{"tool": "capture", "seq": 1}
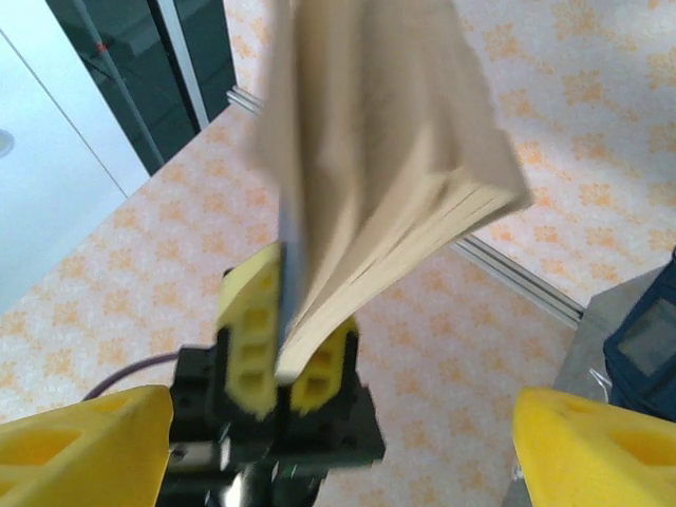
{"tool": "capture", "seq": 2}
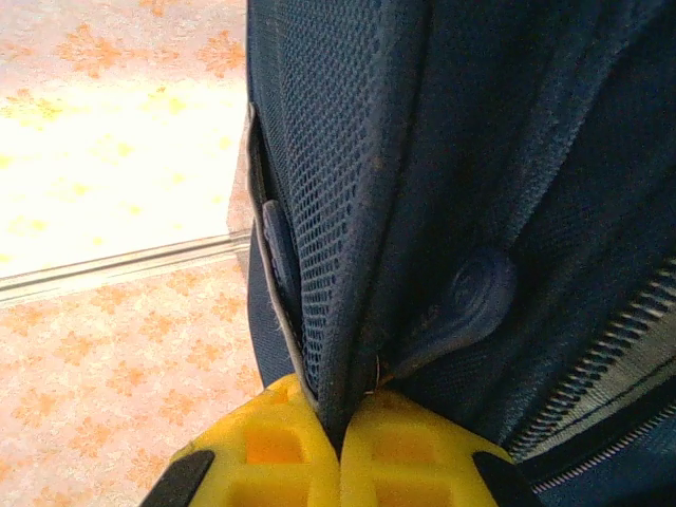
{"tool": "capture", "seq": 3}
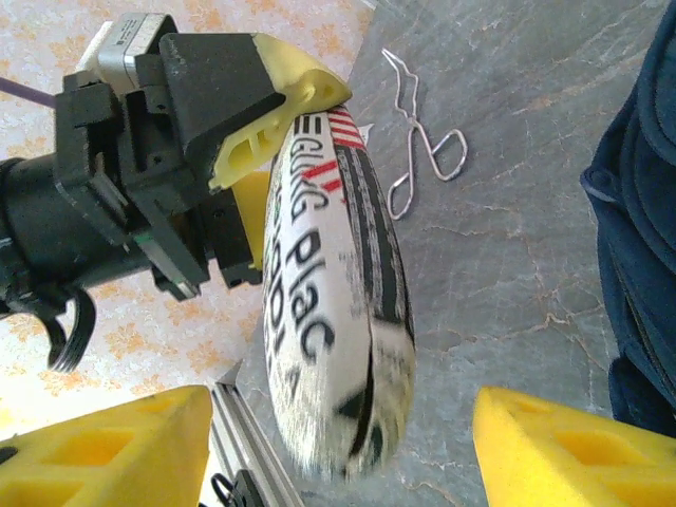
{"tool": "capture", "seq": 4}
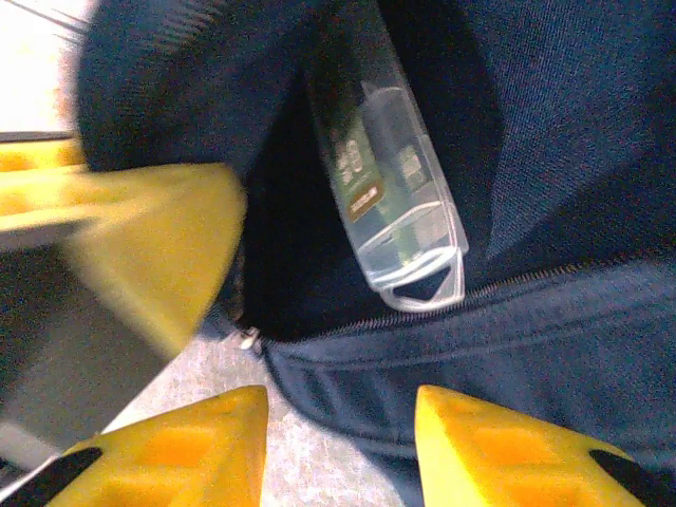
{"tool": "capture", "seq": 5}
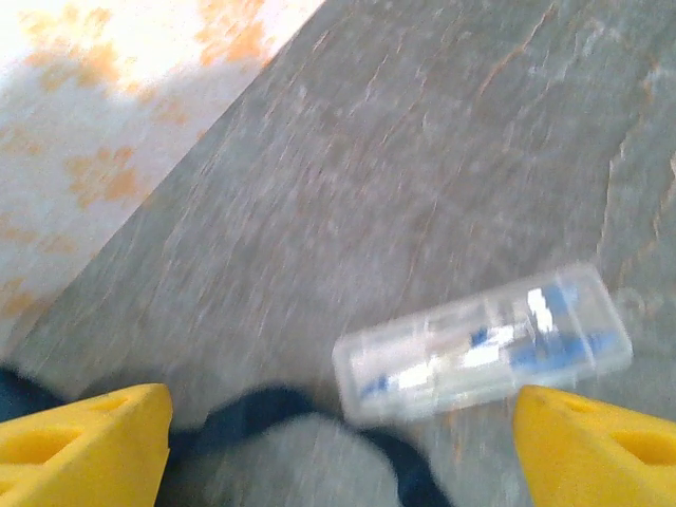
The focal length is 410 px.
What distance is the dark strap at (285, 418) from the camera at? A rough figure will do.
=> Approximately 22 centimeters.
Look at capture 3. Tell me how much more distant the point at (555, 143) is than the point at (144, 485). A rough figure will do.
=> Approximately 22 centimeters.
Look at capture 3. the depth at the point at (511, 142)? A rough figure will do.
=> Approximately 31 centimeters.
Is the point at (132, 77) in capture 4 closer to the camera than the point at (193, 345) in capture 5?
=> Yes.
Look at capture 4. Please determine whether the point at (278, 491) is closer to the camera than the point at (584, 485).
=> No.
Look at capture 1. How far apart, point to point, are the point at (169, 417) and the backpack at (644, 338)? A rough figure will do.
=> Approximately 56 centimeters.
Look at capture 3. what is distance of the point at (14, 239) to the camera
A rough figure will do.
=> Approximately 14 centimeters.
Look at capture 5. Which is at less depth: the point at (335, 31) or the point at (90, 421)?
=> The point at (90, 421).
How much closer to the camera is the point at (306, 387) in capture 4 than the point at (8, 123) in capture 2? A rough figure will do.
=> 25 centimeters.
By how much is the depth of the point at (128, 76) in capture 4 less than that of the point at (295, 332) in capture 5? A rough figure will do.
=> 17 centimeters.
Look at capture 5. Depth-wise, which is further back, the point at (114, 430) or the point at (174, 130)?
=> The point at (174, 130).
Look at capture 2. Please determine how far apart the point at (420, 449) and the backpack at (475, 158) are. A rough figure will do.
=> Approximately 5 centimeters.
